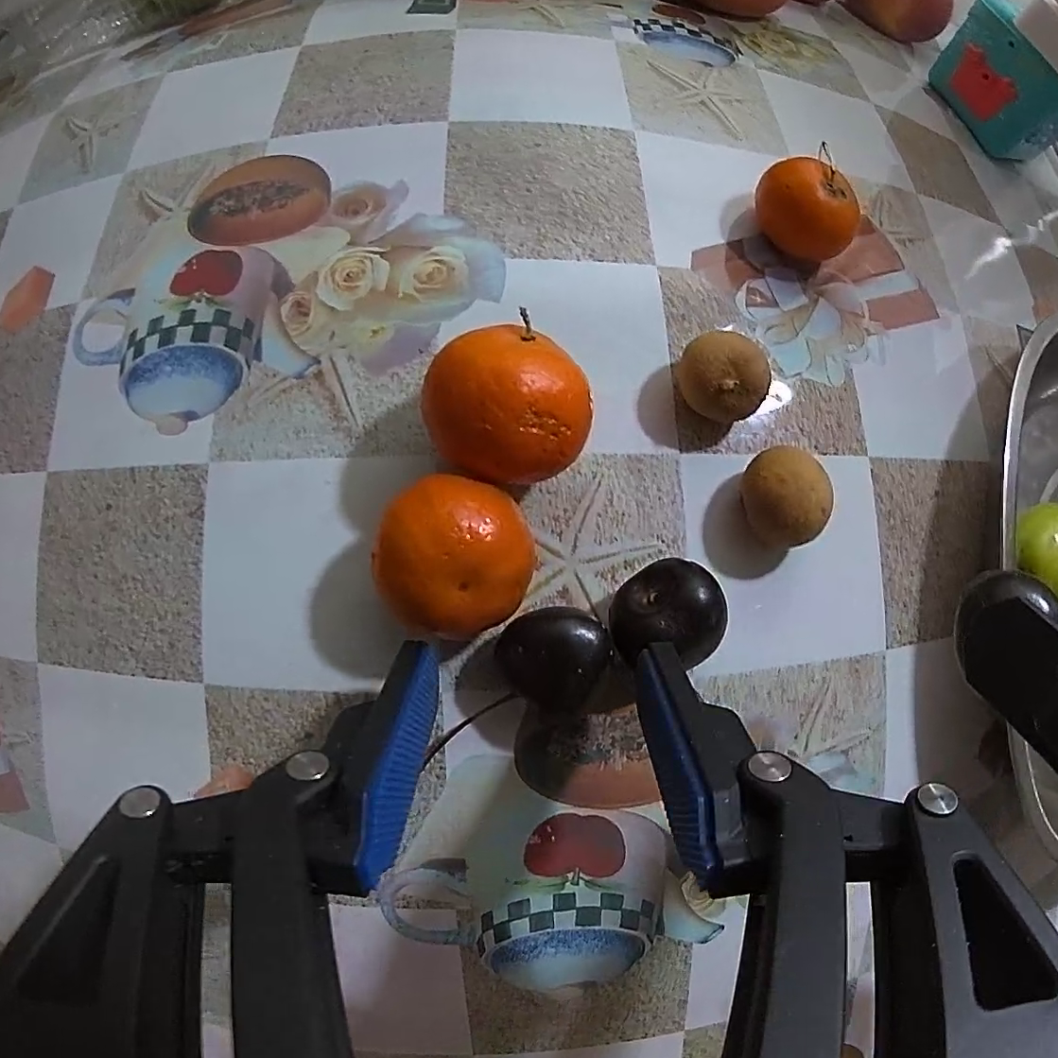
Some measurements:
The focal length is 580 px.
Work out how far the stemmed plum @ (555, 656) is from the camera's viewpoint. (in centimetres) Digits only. 12.4
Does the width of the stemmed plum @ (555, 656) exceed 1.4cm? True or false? true
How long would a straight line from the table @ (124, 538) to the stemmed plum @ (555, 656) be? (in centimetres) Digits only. 12.5
